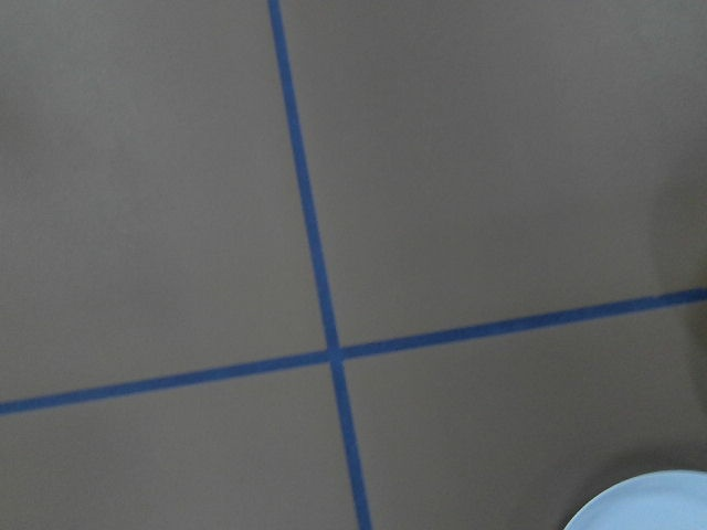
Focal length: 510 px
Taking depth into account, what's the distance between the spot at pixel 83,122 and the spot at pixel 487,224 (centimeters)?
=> 34.2 cm
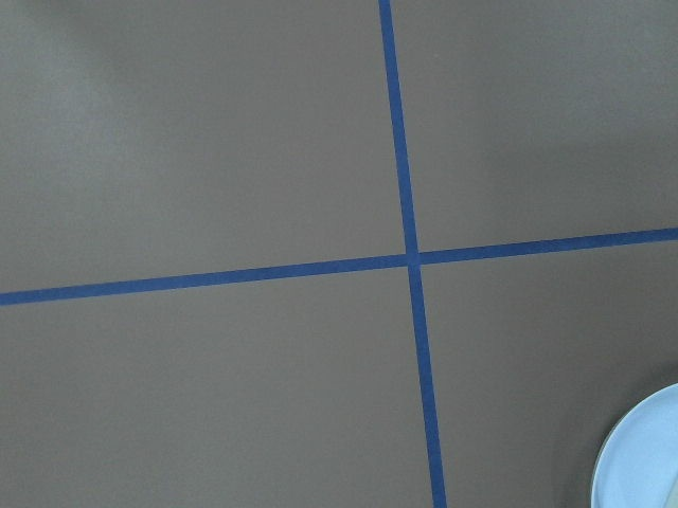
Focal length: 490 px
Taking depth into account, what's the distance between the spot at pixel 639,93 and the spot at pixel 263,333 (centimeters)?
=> 36.6 cm
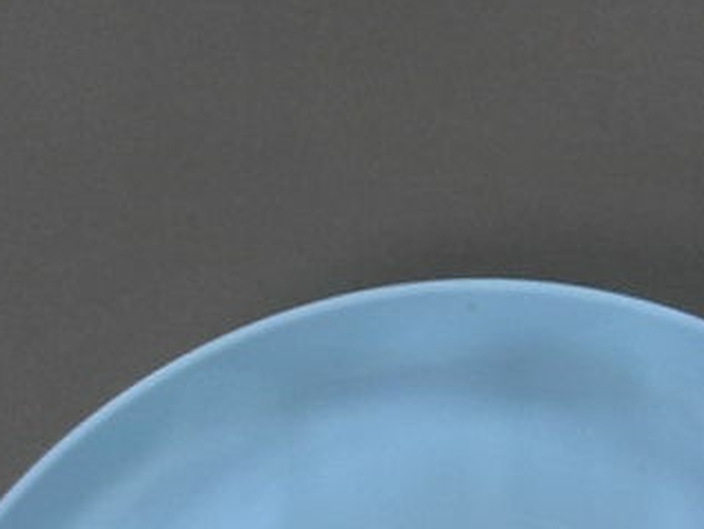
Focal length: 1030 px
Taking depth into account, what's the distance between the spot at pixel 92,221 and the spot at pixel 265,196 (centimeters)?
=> 3.0 cm
